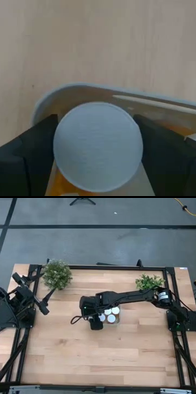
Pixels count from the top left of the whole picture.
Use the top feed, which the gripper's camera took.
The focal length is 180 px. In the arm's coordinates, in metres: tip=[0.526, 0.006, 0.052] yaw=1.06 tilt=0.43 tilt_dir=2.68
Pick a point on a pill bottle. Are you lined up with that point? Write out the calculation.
Pill bottle: pixel (98, 146)
Spot straight below the gripper: (94, 126)
Gap right in the image: about -0.001 m
Gap up in the image: about -0.006 m
Image right, in the arm's axes = (cos(yaw), sin(yaw)) = (cos(1.06), sin(1.06)) = (0.489, 0.872)
Image up, in the arm's axes = (-sin(yaw), cos(yaw)) = (-0.872, 0.489)
Move = gap right * image right + gap up * image up = -0.001 * (0.489, 0.872) + (-0.006) * (-0.872, 0.489) = (0.005, -0.004) m
Target = tip + move = (0.526, 0.006) + (0.005, -0.004) = (0.531, 0.002) m
Length of the move = sqrt(0.005^2 + (-0.004)^2) = 0.006 m
Lined up (within 0.02 m)? 0.006 < 0.02, so yes
